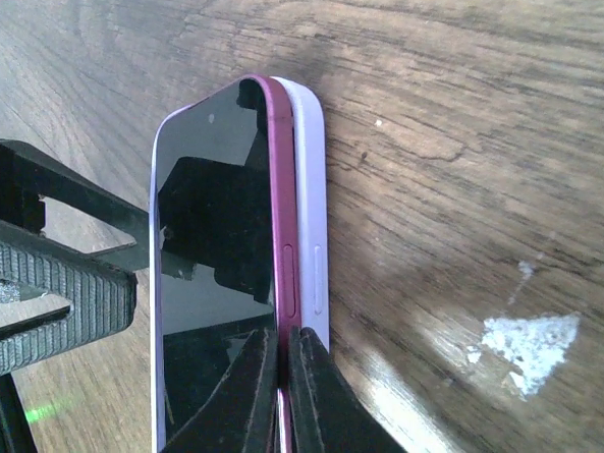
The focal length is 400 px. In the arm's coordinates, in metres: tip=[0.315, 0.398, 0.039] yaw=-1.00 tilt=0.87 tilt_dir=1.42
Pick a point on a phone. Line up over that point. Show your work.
Phone: at (222, 193)
Spot straight below the gripper: (282, 352)
Error right in the image ≈ -0.024 m
Error up in the image ≈ 0.040 m
Image right, in the arm's axes = (cos(yaw), sin(yaw)) = (cos(-1.00), sin(-1.00)) = (0.540, -0.841)
Image up, in the arm's axes = (-sin(yaw), cos(yaw)) = (0.841, 0.540)
Move = error right × image right + error up × image up = -0.024 × (0.540, -0.841) + 0.040 × (0.841, 0.540) = (0.021, 0.042) m
Target = tip + move = (0.315, 0.398) + (0.021, 0.042) = (0.336, 0.440) m
Length of the move = √(0.021² + 0.042²) = 0.047 m
Lined up before the move (within 0.02 m)? 0.047 ≥ 0.02, so no
